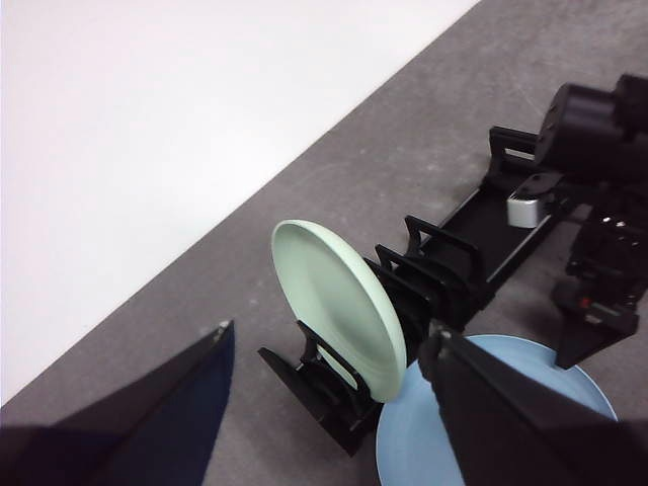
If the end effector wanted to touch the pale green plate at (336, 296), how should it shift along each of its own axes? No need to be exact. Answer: Move 5 millimetres to the right, 151 millimetres down and 322 millimetres forward.
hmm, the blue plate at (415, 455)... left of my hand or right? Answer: Going by the photo, right.
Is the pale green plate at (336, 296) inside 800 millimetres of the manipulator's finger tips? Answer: yes
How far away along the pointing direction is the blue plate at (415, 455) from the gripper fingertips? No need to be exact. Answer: 224 millimetres from the fingertips.
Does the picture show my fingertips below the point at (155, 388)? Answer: No.
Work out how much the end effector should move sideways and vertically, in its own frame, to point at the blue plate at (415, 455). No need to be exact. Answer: In the gripper's own frame, pointing the fingers straight at the blue plate at (415, 455) calls for a shift of 79 millimetres to the right and 269 millimetres down.
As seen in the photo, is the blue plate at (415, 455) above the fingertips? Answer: No.
